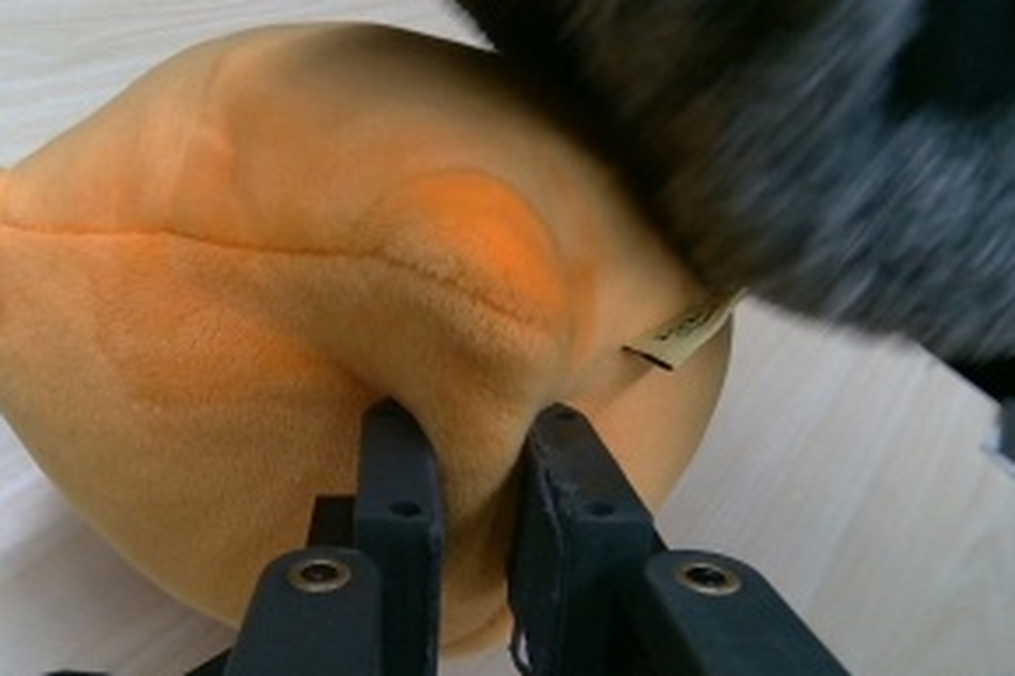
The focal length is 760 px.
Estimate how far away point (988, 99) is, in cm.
8.9
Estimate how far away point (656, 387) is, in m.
0.112
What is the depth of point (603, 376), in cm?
10.2
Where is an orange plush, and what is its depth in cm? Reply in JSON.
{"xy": [327, 232], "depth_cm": 8.8}
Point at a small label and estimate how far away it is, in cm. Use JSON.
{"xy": [666, 341], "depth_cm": 10.3}
